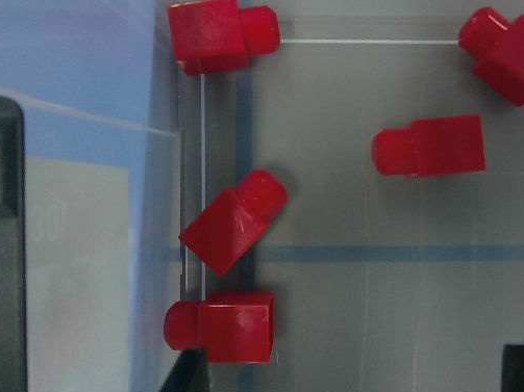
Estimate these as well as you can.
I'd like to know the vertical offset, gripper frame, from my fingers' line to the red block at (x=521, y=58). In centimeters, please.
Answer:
up 11.4 cm
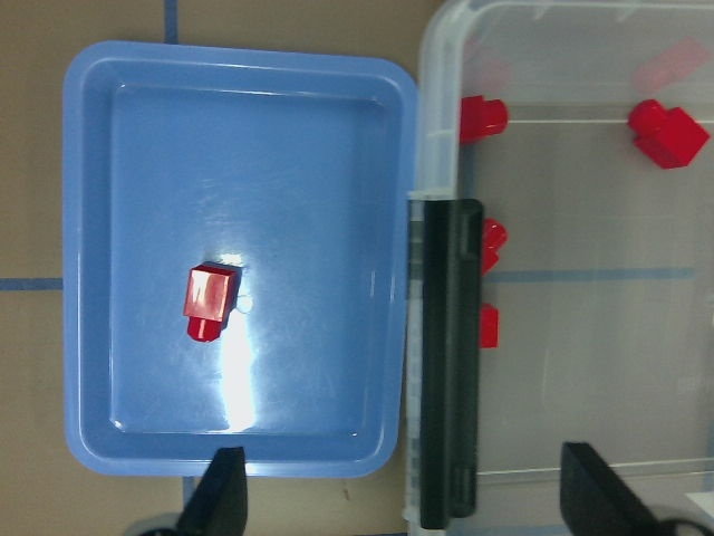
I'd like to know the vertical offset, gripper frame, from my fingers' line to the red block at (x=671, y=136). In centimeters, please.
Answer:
up 13.4 cm
